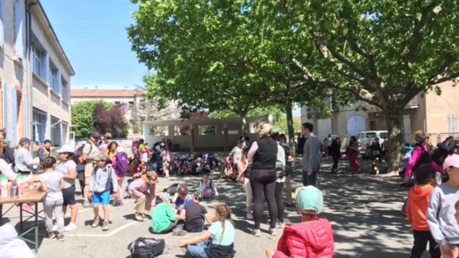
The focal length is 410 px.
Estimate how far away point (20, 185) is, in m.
5.996
